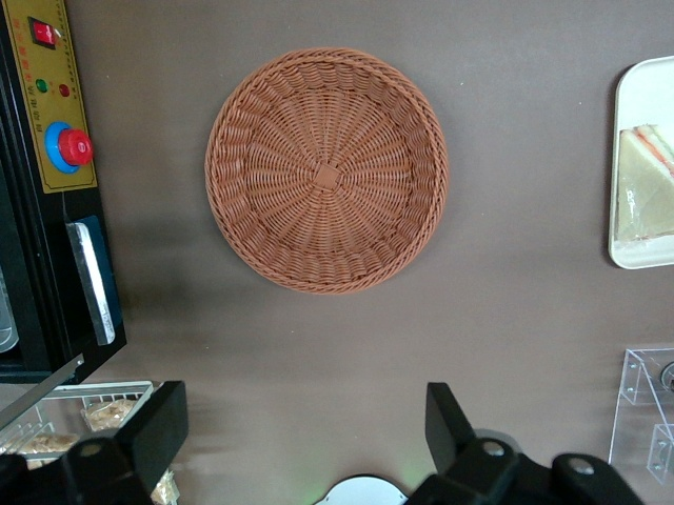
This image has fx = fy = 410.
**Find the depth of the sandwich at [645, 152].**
About 20.3in.

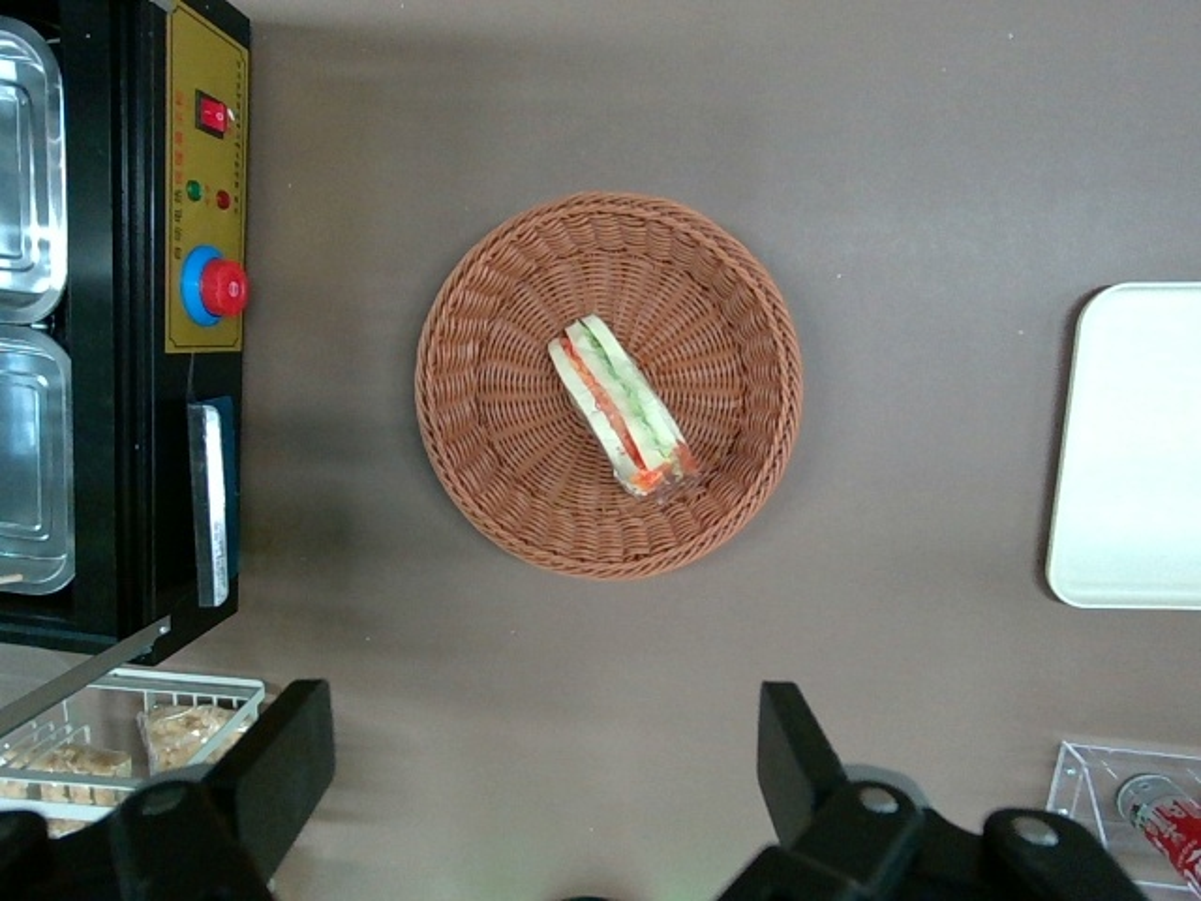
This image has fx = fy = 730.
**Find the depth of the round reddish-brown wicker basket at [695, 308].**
About 22.5in.

